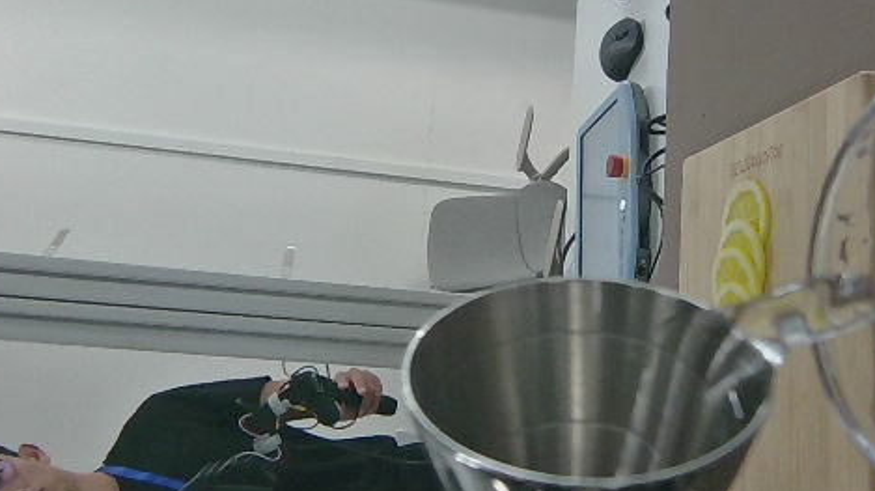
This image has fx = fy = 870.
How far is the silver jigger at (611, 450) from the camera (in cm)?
15.9
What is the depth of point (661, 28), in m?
1.102
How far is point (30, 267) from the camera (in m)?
0.622
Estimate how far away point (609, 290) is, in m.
0.200
